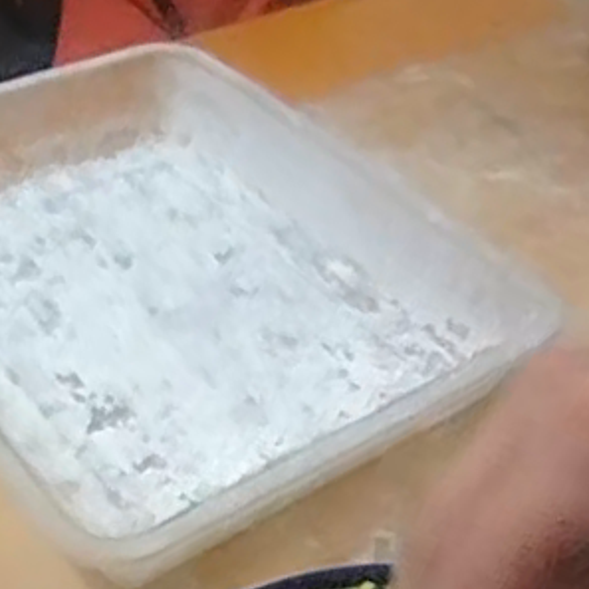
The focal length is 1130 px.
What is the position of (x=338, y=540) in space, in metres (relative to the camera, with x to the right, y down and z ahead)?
(0.017, 0.096, 0.433)

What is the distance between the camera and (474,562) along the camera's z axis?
0.783ft

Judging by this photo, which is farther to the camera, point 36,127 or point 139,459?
point 36,127

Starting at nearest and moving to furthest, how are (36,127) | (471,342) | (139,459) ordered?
1. (139,459)
2. (471,342)
3. (36,127)

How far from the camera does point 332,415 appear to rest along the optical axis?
19.06 inches

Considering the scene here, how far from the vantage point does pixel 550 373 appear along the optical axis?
252 mm

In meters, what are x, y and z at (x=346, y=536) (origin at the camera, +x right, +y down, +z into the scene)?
(0.020, 0.094, 0.434)

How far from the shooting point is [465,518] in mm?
244

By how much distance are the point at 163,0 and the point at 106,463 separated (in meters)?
0.867

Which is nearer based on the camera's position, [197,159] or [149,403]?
[149,403]

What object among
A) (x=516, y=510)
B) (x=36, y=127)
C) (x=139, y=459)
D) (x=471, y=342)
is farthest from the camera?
(x=36, y=127)

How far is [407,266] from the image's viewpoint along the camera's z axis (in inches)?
21.27

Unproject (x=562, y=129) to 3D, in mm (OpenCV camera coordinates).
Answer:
(166, -101, 706)

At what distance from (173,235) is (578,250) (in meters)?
0.214

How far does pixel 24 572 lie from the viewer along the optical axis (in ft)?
1.366

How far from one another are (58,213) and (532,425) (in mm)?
407

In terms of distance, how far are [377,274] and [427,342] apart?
4.7 cm

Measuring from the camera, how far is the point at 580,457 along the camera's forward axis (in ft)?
0.765

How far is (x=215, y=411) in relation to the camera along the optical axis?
0.488 metres

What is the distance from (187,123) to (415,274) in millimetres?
198

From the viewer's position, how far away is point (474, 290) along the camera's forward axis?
507 millimetres

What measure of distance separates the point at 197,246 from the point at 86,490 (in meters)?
0.174
